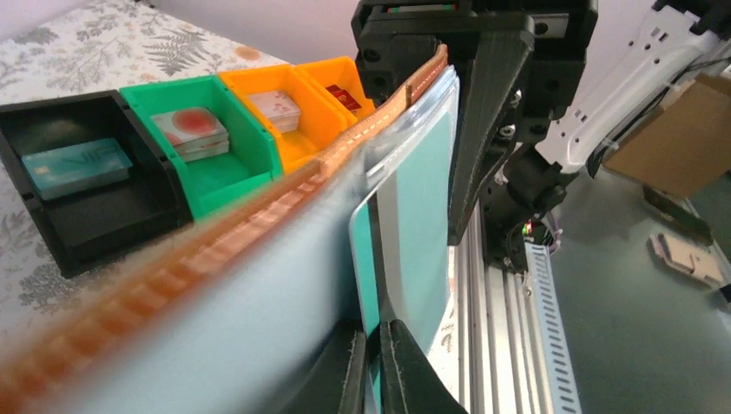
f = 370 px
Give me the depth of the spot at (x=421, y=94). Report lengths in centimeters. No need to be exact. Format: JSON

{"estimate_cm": 11}

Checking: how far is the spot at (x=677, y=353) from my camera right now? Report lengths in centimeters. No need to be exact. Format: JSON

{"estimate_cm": 55}

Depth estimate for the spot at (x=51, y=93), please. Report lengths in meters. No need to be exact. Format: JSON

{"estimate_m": 0.49}

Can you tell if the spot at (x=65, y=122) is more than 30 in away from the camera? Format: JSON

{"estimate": false}

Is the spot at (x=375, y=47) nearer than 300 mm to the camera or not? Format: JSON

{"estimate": true}

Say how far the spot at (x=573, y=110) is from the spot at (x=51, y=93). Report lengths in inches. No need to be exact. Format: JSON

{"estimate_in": 27}

